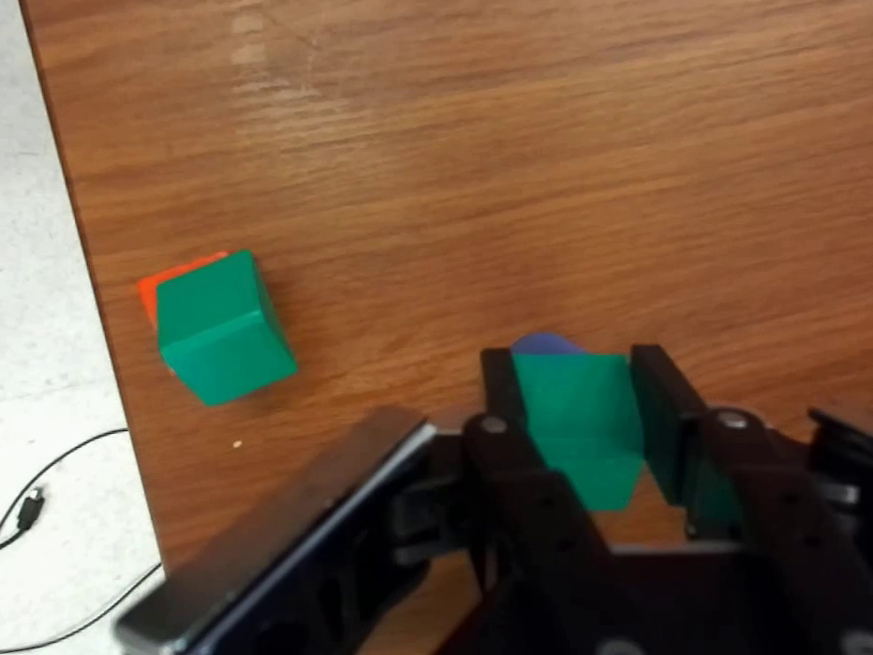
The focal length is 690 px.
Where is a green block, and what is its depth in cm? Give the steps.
Position in the image: (221, 339)
Edges: (192, 271), (243, 394)
Apparent size = √((243 − 192)² + (394 − 271)²) = 133 px
Actual size ≈ 3.7 cm
Distance = focal length × actual size ÷ apparent size = 690 × 3.7 ÷ 133 = 19.2 cm
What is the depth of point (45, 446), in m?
0.916
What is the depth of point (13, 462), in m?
0.915
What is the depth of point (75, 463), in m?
0.919
